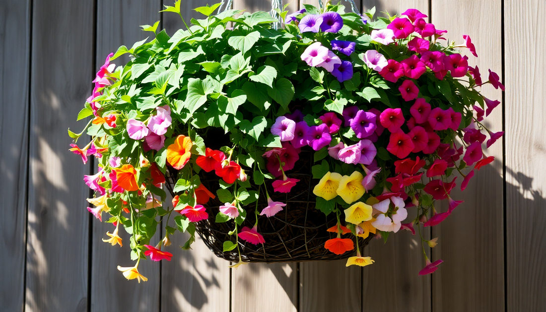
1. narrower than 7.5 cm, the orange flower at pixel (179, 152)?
Yes.
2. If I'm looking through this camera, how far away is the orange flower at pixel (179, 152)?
102.4 cm.
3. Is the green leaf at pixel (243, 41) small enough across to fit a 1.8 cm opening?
No.
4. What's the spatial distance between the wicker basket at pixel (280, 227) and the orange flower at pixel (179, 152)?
22.0 cm.
